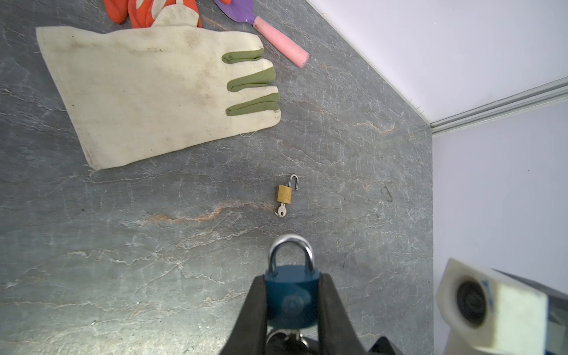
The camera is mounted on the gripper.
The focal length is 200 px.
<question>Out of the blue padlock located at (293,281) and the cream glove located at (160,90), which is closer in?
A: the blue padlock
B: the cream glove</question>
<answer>A</answer>
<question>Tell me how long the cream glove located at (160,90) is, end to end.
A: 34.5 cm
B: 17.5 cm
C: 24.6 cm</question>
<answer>C</answer>
